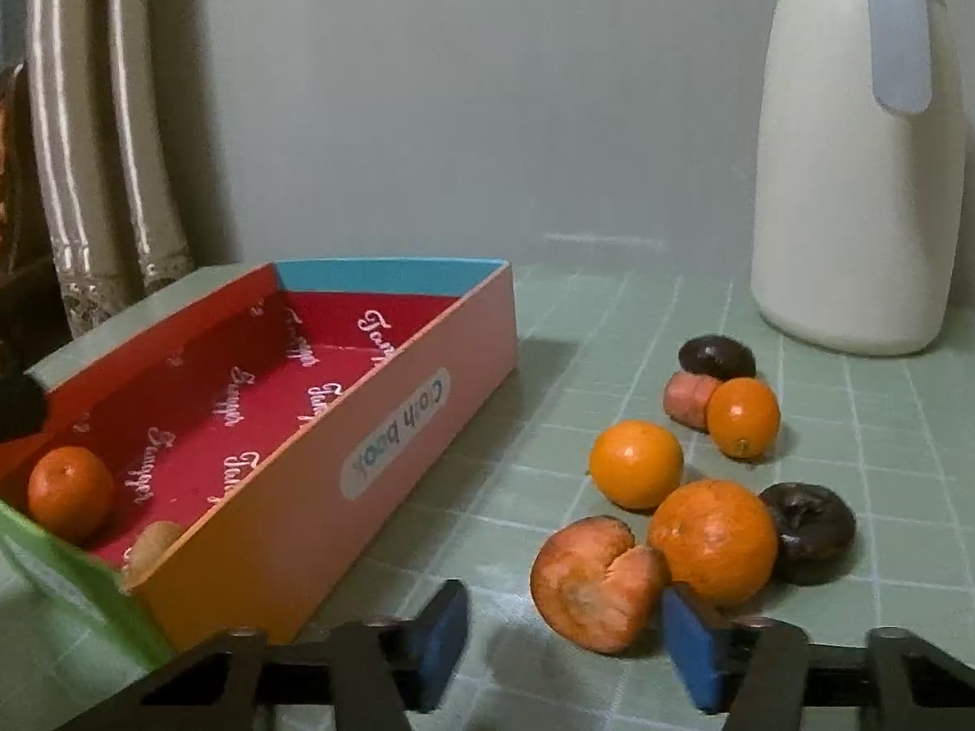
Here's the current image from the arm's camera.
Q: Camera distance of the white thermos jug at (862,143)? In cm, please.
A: The camera is 25.7 cm from the white thermos jug at (862,143).
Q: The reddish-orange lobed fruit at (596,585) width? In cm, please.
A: The reddish-orange lobed fruit at (596,585): about 3.5 cm.
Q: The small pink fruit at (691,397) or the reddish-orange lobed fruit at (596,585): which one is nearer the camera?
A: The reddish-orange lobed fruit is in front.
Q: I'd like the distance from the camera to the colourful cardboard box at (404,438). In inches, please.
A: It's 8.8 in away.
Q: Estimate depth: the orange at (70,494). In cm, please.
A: About 19.2 cm.
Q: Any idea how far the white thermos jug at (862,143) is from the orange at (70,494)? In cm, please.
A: My estimate is 39.9 cm.
